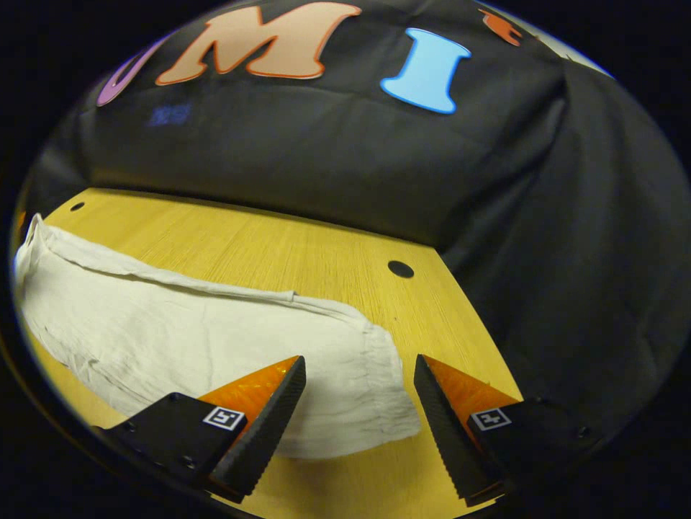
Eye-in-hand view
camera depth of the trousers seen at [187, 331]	19.0cm
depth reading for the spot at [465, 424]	5.9cm
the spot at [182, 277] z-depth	23.1cm
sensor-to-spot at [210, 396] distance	7.9cm
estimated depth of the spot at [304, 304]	27.4cm
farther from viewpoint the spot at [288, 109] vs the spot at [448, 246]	the spot at [448, 246]
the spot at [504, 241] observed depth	55.7cm
